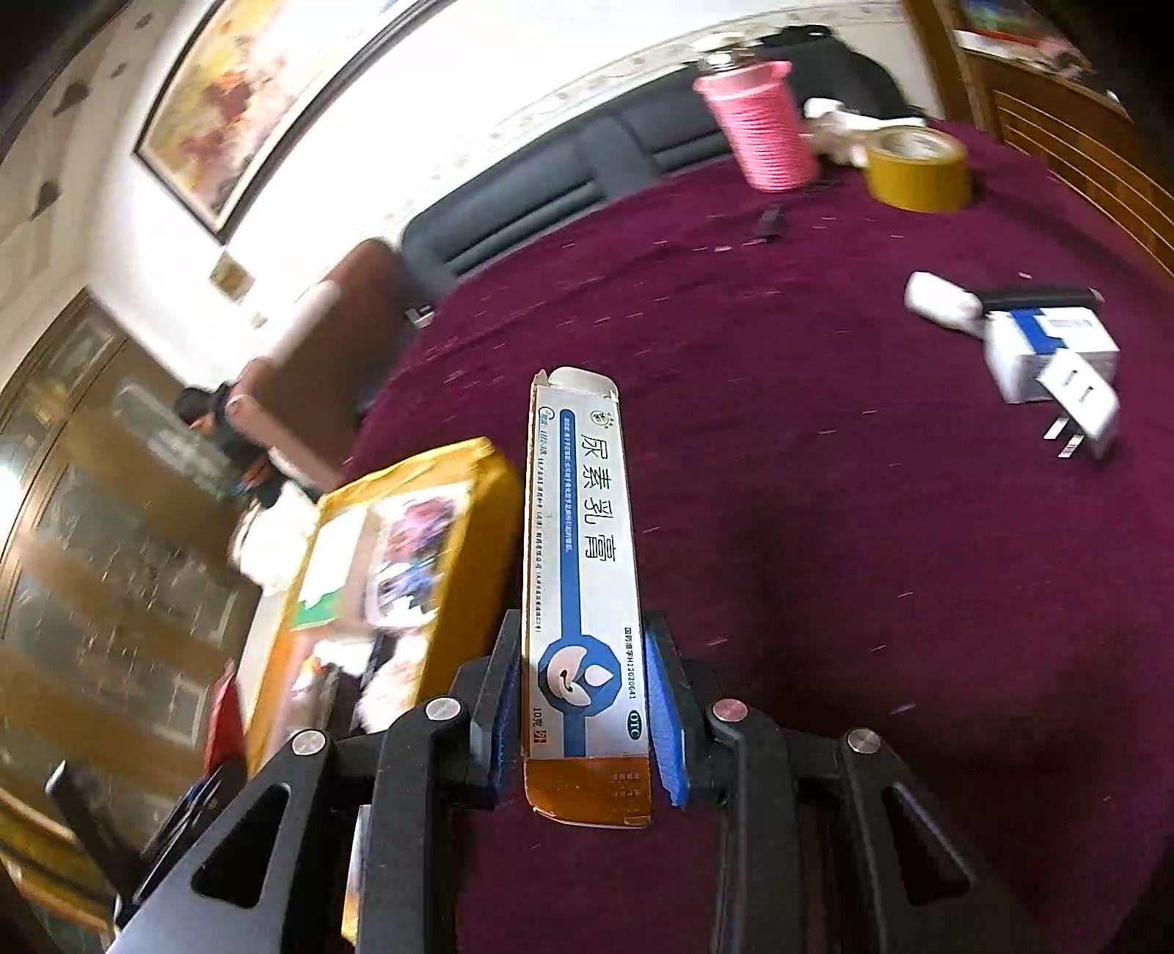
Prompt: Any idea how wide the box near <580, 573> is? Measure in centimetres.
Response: Something like 3cm.

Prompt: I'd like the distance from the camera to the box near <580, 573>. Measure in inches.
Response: The depth is 5in.

